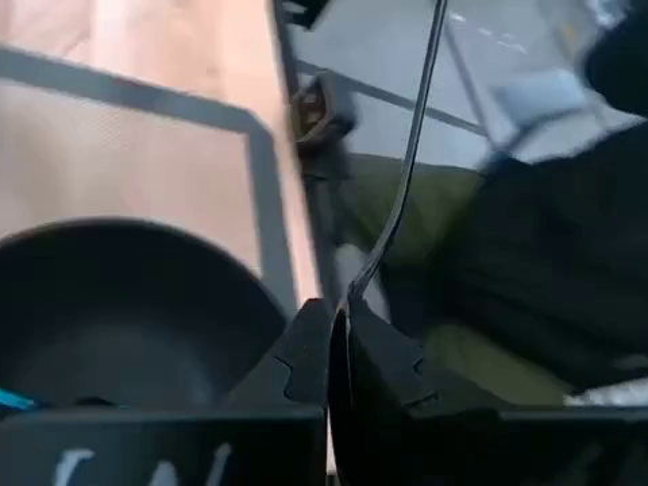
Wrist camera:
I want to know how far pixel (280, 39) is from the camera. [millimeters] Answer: It's about 437 mm away.
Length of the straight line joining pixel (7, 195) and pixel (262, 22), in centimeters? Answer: It comes to 30.5 cm.
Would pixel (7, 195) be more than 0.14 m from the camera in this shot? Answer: yes
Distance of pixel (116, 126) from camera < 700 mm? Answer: yes
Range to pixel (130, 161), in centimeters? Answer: Roughly 28.2 cm from the viewpoint.
